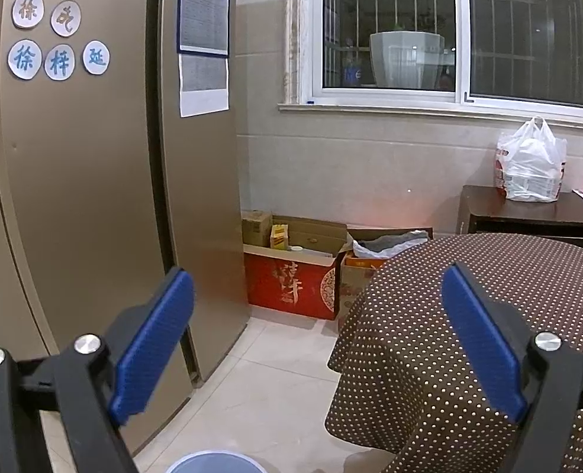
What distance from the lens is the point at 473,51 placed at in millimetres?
1297

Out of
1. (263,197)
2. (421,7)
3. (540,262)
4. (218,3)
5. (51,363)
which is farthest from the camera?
(263,197)

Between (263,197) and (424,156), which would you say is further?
(263,197)

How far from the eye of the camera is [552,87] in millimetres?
1215

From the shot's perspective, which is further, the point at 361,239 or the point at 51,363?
the point at 361,239

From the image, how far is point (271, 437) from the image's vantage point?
1.053 meters

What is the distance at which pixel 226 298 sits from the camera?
1.398 m

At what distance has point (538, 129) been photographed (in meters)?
1.106

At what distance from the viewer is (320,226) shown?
1730mm

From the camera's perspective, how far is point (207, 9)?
96.1 centimetres

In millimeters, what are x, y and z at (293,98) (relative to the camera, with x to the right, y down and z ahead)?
(4, -618, 1564)

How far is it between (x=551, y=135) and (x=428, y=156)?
1.767 ft

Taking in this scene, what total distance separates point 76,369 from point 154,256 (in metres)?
0.947

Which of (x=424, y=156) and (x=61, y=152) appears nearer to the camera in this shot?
(x=61, y=152)

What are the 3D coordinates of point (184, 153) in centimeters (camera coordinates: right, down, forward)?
(-31.4, -23.4, 101.9)

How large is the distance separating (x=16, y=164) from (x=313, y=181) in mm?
1317

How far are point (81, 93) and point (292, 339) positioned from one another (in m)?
1.243

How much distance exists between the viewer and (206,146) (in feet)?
3.674

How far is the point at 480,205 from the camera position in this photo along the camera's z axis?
1153 mm

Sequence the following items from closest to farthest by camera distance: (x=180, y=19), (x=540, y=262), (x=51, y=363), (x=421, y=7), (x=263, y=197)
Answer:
(x=51, y=363)
(x=540, y=262)
(x=180, y=19)
(x=421, y=7)
(x=263, y=197)

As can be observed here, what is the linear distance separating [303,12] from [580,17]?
1.314m

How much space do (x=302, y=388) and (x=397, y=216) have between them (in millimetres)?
847

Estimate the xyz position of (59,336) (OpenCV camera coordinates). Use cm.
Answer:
(-51.0, 24.4, 67.3)
